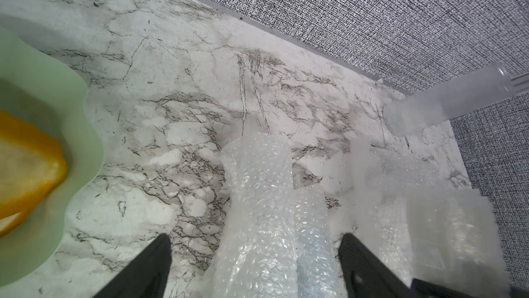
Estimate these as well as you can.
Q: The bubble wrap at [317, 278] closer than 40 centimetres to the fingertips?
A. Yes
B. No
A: A. Yes
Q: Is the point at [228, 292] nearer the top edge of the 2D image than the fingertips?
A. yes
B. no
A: B. no
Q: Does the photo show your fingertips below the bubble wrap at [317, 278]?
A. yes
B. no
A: B. no
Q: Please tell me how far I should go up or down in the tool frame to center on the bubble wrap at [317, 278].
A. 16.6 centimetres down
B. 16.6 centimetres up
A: A. 16.6 centimetres down
